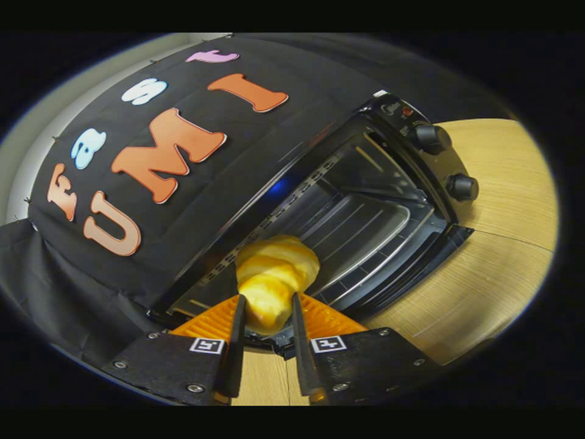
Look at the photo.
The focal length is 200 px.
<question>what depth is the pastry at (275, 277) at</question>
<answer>142 mm</answer>
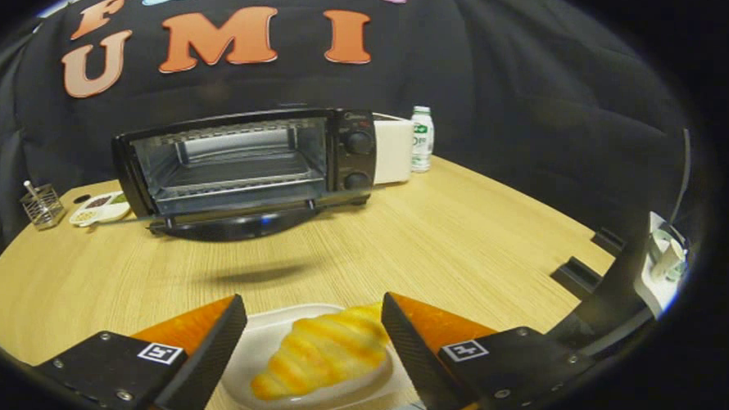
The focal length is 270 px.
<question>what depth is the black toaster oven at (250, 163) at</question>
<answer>484 mm</answer>
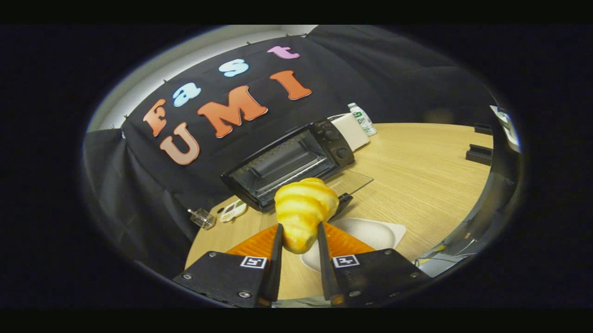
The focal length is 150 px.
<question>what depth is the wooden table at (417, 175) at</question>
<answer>253 mm</answer>
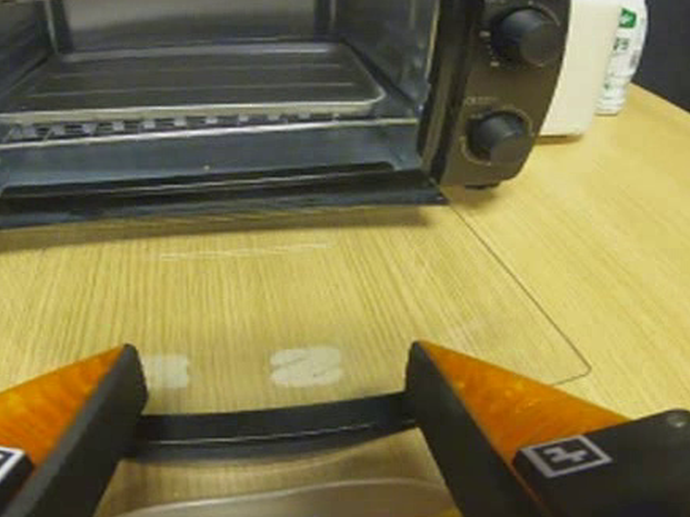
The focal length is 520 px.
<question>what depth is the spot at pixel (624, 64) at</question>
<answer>462 mm</answer>
